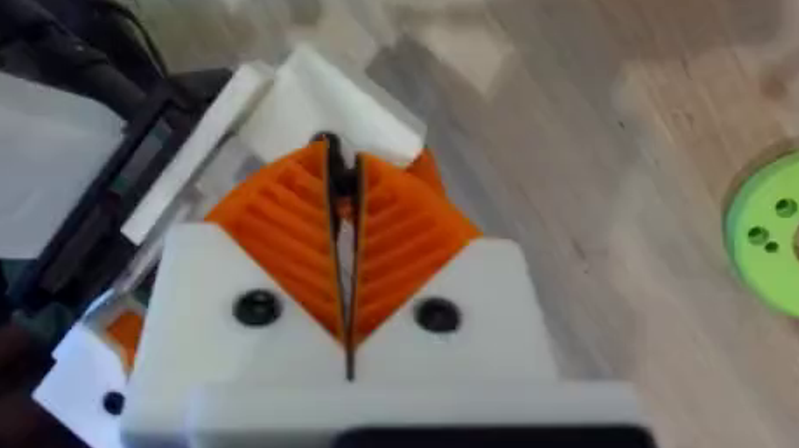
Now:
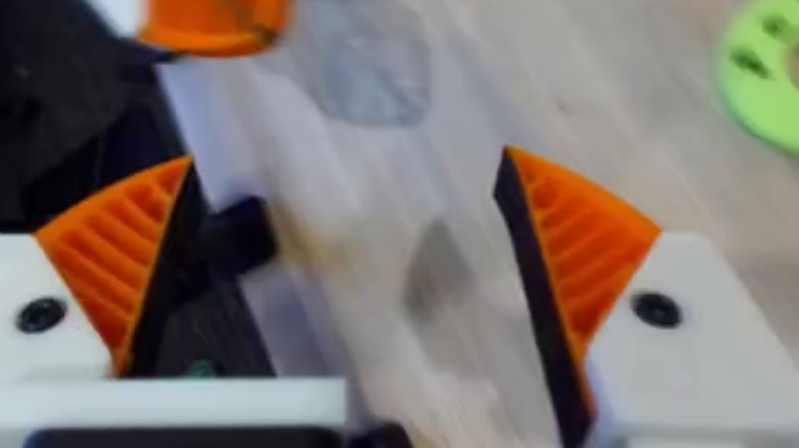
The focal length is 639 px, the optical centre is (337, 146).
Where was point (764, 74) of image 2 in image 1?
[773, 248]
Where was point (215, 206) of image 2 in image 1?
hidden
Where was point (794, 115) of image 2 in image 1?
[797, 288]
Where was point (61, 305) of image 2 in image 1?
on the gripper
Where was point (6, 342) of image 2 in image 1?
on the gripper
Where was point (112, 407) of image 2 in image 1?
on the gripper
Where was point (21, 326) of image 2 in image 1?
on the gripper
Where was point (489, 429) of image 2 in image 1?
out of view
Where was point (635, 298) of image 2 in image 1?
on the gripper
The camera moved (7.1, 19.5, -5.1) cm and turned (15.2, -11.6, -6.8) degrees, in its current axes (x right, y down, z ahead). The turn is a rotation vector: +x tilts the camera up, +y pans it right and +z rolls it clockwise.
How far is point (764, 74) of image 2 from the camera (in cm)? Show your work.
Match in image 1: (773, 248)
Lens distortion: small
Corrected for the turn = (773, 248) rotated by (-15.2, 11.6, 6.8) degrees = (1030, 555)
Disparity in y = 555 - 74 = 481 px
Pixels from centre = 555 - 146 = 409 px
Depth = (focal length × move down - pixels from centre × move ahead) / disparity = (639 × 19.5 - 409 × (-5.1)) / 481 = (12460.5 - (-2085.9)) / 481 = 14546.4 / 481 = 30.2 cm
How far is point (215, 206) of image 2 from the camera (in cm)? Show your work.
Match in image 1: hidden, so can't triangulate
Estimated depth ≈ 45.6 cm
